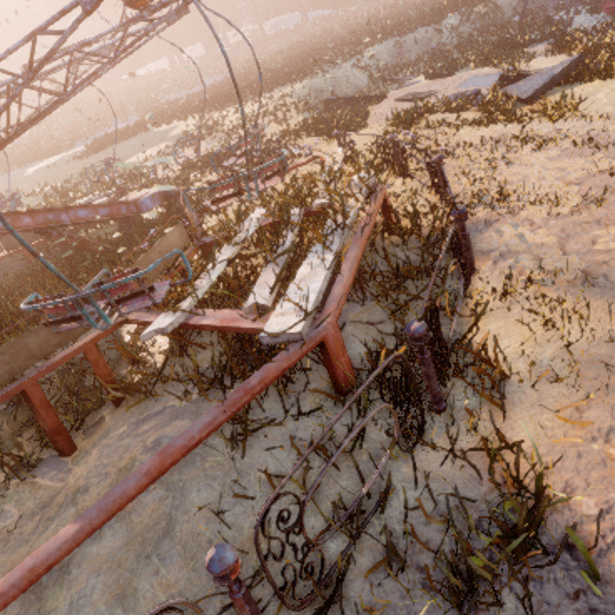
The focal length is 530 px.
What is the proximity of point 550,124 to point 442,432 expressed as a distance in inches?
287

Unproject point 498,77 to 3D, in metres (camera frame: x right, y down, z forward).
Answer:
(5.02, -6.12, 13.85)

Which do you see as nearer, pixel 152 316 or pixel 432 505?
pixel 432 505

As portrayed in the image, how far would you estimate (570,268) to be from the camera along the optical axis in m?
5.18

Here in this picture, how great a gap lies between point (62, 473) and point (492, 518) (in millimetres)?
4266

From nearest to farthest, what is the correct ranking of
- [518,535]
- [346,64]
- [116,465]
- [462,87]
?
1. [518,535]
2. [116,465]
3. [462,87]
4. [346,64]

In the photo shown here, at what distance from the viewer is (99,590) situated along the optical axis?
403 cm

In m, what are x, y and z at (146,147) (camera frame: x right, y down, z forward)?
(-6.96, -6.90, 21.91)

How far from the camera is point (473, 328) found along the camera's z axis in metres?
4.96

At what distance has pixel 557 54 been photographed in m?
15.1

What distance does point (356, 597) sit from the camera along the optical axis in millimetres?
3410

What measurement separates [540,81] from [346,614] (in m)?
11.8

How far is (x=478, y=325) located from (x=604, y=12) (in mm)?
17390

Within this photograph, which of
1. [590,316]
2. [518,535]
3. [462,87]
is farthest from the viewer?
[462,87]

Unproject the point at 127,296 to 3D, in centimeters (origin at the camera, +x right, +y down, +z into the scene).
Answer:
(-142, -10, 413)

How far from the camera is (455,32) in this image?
24373mm

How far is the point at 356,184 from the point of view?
695 centimetres

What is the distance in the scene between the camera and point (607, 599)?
282 cm

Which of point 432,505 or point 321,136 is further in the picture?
point 321,136

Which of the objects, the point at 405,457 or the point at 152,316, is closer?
the point at 405,457

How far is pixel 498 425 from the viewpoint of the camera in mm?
3933

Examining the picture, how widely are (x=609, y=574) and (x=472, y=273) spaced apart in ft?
10.7

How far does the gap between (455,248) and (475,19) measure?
24183 mm
